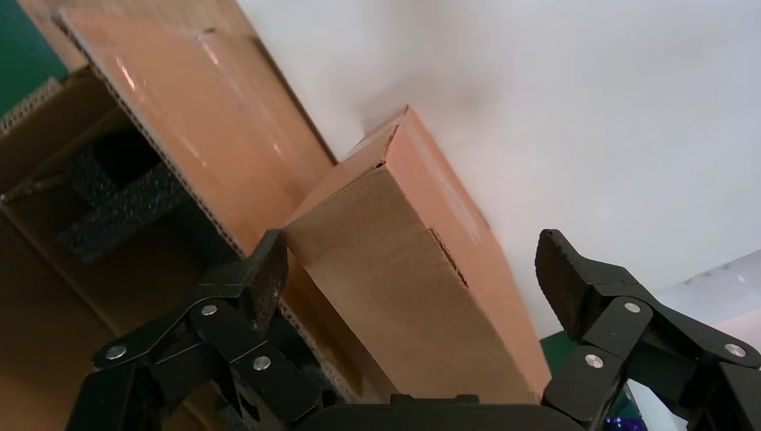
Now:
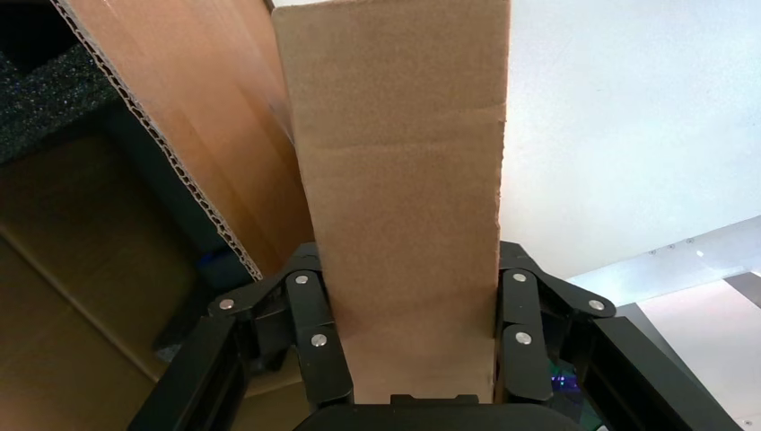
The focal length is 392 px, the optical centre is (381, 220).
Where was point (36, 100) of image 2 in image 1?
[128, 207]
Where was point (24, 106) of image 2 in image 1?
[119, 212]
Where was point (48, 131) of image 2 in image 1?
[136, 229]
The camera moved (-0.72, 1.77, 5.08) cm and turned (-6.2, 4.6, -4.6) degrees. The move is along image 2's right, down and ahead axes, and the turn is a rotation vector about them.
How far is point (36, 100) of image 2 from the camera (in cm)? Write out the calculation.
In image 1: (128, 207)
Lens distortion: small
With the camera's turn undone = (128, 207) rotated by (6.2, -4.6, 4.6) degrees = (81, 139)
Shift in x = 81 - 36 = 45 px
Pixels from centre = 81 - 381 = -300 px
Depth = (focal length · move right - pixels from centre · move ahead) / shift = (392 · (-0.72) - (-300) · 5.08) / 45 = (-282.24 - (-1524)) / 45 = 1241.76 / 45 = 27.6 cm
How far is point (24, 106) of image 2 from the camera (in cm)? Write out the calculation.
In image 1: (119, 212)
Lens distortion: small
With the camera's turn undone = (119, 212) rotated by (6.2, -4.6, 4.6) degrees = (71, 144)
Shift in x = 71 - 24 = 47 px
Pixels from centre = 71 - 381 = -310 px
Depth = (focal length · move right - pixels from centre · move ahead) / shift = (392 · (-0.72) - (-310) · 5.08) / 47 = (-282.24 - (-1574.8)) / 47 = 1292.56 / 47 = 27.5 cm
